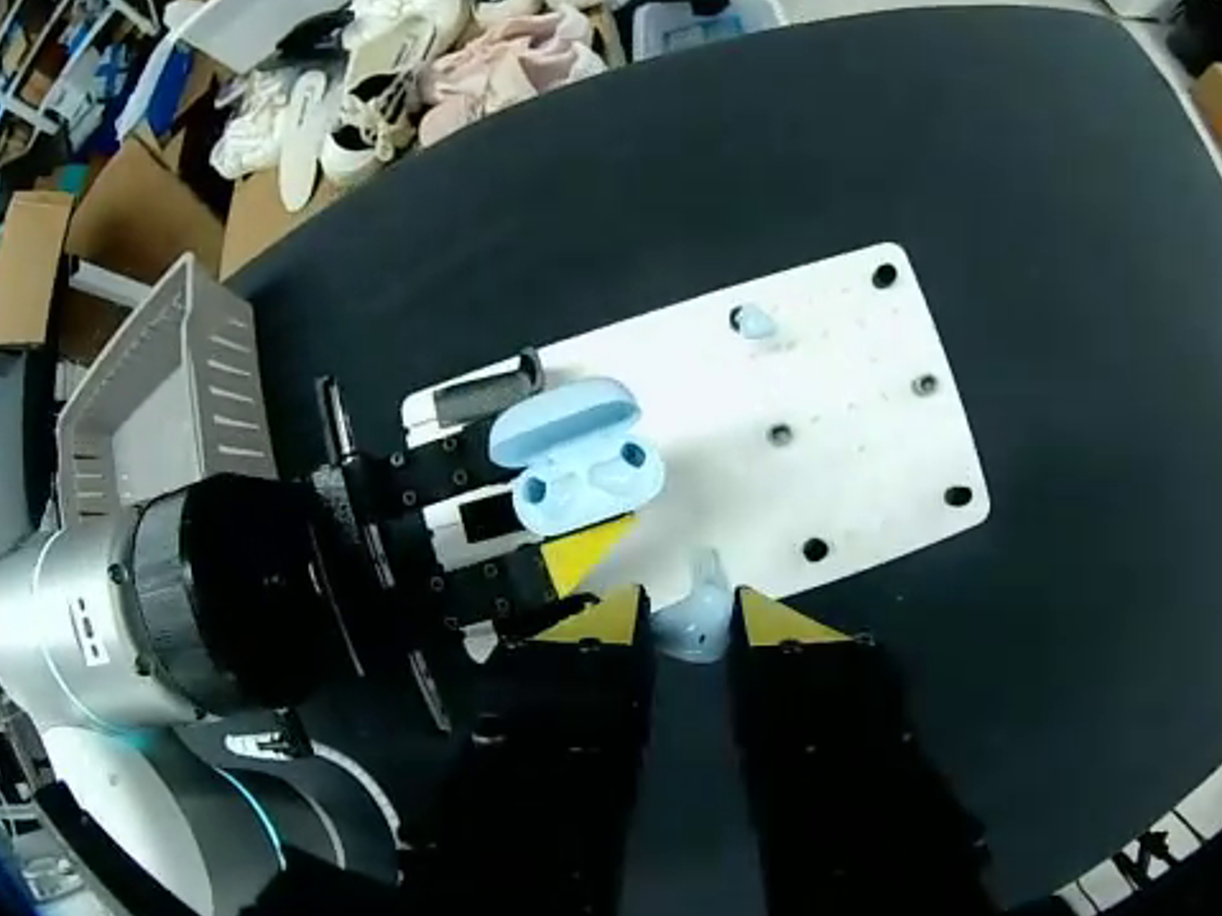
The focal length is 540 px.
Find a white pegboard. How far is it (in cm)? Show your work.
Location: (853, 373)
Edges: (715, 294), (803, 587)
Apparent span = sqrt((803 - 715)^2 + (587 - 294)^2) = 306 px
True span: about 15.7 cm
Distance = focal length * true span / apparent span = 540 * 15.7 / 306 = 27.7 cm
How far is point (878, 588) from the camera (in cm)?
25.9
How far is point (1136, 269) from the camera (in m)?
0.269
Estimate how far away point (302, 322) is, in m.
0.308
